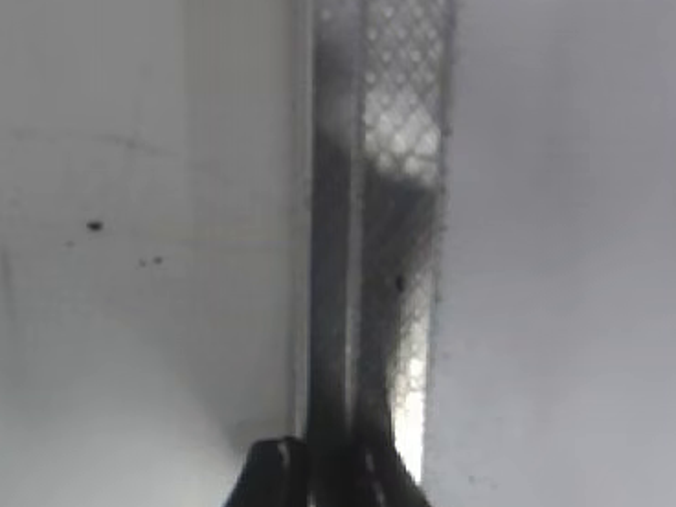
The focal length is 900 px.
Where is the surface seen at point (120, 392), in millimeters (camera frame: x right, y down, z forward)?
(-28, 18, 115)

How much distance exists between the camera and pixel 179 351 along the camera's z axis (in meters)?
0.114

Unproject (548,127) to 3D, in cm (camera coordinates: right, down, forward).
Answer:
(2.4, -1.4, 10.4)

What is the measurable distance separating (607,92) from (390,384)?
4.4 cm

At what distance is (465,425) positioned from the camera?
12.0 cm

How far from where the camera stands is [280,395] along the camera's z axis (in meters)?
0.118

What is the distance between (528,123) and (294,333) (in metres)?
0.038

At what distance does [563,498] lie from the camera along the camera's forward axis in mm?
121

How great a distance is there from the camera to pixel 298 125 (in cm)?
10.6

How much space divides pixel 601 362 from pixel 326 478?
0.128 feet

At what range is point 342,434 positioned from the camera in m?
0.120

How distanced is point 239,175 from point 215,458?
40 mm

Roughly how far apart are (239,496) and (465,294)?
38 mm

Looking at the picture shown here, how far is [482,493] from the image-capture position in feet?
0.404

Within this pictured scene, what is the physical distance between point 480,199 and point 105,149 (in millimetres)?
45

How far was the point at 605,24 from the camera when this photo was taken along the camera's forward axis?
0.098 metres

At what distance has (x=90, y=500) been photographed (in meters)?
0.120

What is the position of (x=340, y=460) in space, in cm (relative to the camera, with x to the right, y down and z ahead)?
(0.0, 2.8, 12.1)
